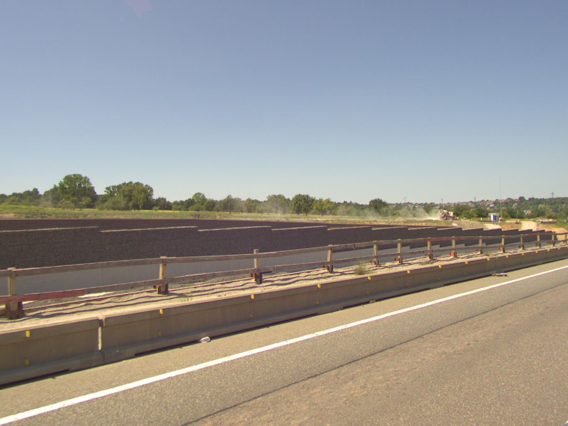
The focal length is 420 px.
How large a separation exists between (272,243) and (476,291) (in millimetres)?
39430

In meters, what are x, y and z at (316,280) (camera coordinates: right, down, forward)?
(1.09, 2.21, 14.57)

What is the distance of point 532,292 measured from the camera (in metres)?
8.96

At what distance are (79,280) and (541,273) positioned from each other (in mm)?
31473

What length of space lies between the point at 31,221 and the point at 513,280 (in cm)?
7787

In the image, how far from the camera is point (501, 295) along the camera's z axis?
8.60m

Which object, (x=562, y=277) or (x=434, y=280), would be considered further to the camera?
(x=562, y=277)

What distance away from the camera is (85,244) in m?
33.4

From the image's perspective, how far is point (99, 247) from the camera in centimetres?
3423

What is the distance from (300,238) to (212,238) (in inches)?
510

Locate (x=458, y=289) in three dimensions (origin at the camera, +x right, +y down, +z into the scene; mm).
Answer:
(3699, 1589, 9383)

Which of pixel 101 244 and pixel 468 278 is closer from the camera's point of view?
pixel 468 278

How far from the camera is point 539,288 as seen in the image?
9.54 meters

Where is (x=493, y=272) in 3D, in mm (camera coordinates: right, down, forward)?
(5853, 1613, 12500)

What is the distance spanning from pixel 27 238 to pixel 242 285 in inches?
1006

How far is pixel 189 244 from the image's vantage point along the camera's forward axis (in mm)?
40435

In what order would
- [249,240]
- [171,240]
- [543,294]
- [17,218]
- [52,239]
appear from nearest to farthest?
[543,294] → [52,239] → [171,240] → [249,240] → [17,218]

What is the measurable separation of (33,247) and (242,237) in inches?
812

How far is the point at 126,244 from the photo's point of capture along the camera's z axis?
36.0 m

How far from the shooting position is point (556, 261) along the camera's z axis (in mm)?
16549

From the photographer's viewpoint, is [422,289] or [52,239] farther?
[52,239]

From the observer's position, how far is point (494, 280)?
10917mm

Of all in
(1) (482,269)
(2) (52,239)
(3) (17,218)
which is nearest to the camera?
(1) (482,269)
